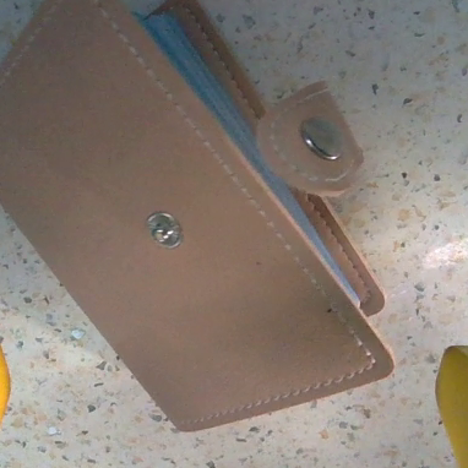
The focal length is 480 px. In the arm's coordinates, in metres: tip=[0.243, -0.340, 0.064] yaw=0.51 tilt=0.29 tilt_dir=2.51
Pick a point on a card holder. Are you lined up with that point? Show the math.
Card holder: pixel (177, 208)
Going straight down, the gripper lands at: (230, 326)
Error right in the picture ≈ -0.012 m
Error up in the picture ≈ 0.028 m
Picture right, in the arm's axes = (cos(yaw), sin(yaw)) = (cos(0.51), sin(0.51)) = (0.873, 0.488)
Picture up, in the arm's axes = (-sin(yaw), cos(yaw)) = (-0.488, 0.873)
Move = error right * picture right + error up * picture up = -0.012 * (0.873, 0.488) + 0.028 * (-0.488, 0.873) = (-0.024, 0.019) m
Goal = tip + move = (0.243, -0.340) + (-0.024, 0.019) = (0.219, -0.321) m
Length of the move = sqrt((-0.024)^2 + 0.019^2) = 0.031 m
Lined up (within 0.02 m)? 0.031 >= 0.02, so no
